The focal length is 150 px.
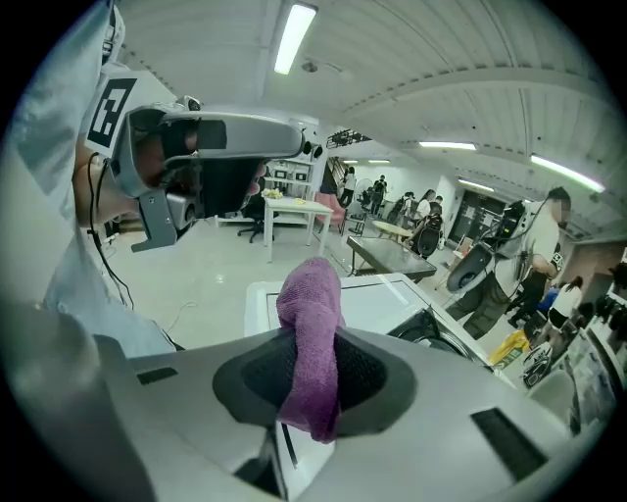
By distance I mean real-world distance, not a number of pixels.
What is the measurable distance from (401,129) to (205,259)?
4.864 meters

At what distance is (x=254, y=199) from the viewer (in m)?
2.185

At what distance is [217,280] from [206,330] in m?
0.635

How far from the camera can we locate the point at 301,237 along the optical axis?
2.934 m

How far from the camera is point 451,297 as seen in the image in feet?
6.087

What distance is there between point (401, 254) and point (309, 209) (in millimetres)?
1139

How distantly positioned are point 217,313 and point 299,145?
4.835 feet

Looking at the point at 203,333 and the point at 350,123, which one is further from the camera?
the point at 350,123

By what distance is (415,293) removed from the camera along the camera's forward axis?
1.591 ft

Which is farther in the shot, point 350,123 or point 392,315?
point 350,123

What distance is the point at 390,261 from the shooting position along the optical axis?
1.031m

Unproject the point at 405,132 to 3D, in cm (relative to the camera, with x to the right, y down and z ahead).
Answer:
(221.6, -308.2, 280.1)

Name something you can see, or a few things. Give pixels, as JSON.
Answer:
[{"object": "cloth", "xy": [312, 323]}, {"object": "stove", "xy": [442, 337]}]

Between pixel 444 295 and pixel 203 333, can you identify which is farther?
pixel 444 295

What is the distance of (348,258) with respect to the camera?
2.514 meters

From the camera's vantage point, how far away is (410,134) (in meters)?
2.785

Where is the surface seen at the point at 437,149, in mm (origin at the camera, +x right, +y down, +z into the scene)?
(3224, -2821, 2826)

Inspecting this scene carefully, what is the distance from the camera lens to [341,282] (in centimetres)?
47.4
